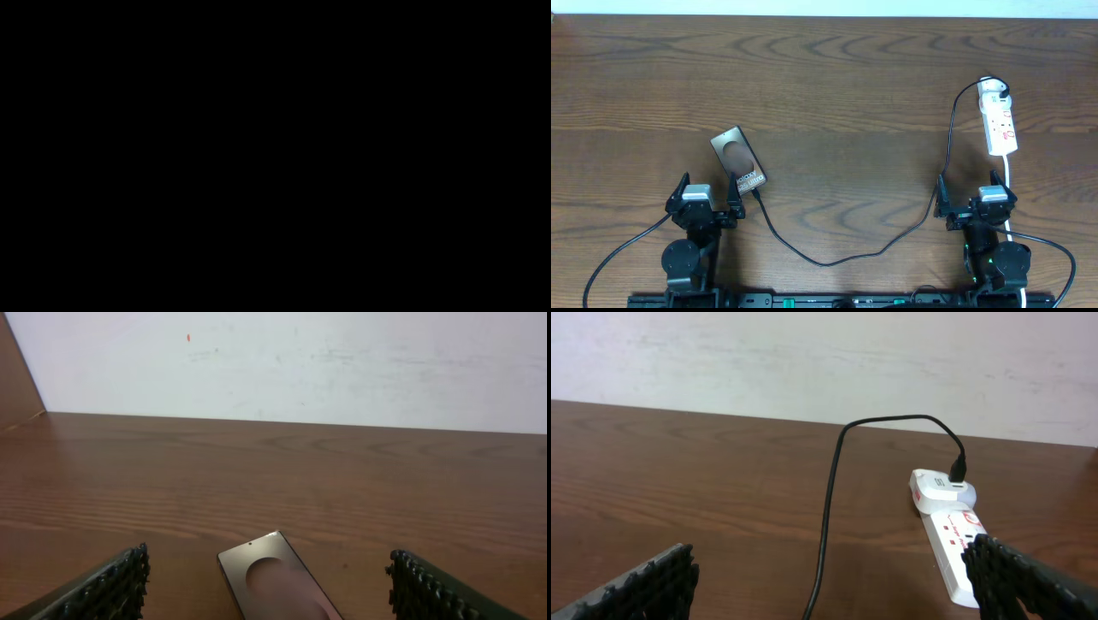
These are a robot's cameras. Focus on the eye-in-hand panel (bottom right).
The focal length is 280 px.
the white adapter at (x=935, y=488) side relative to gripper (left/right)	Right
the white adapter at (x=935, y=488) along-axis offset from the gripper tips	21.8 cm
